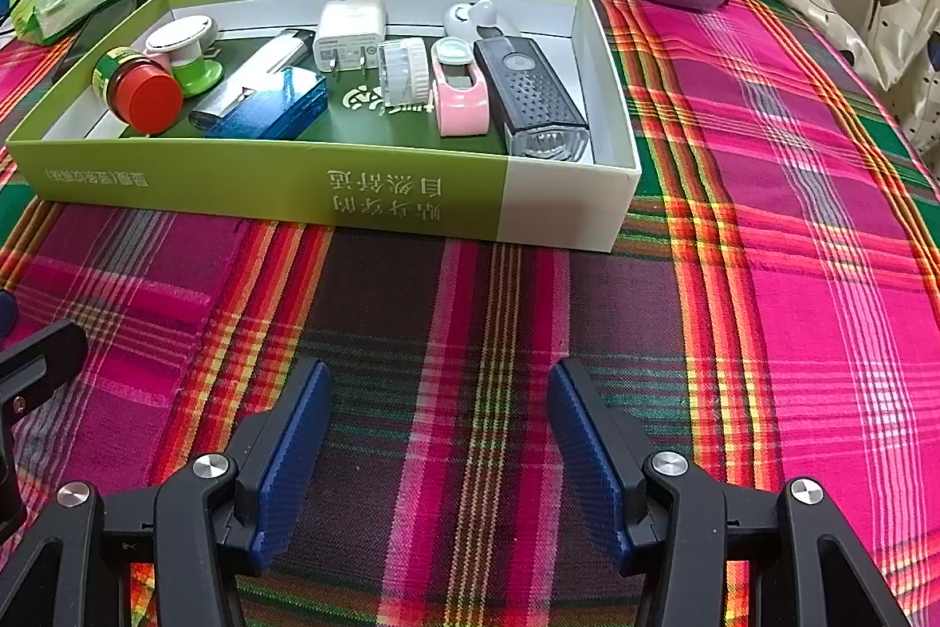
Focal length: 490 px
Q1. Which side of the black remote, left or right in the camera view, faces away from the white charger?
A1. right

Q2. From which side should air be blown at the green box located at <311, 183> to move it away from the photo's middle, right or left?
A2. right

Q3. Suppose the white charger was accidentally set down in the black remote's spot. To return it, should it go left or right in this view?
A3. left

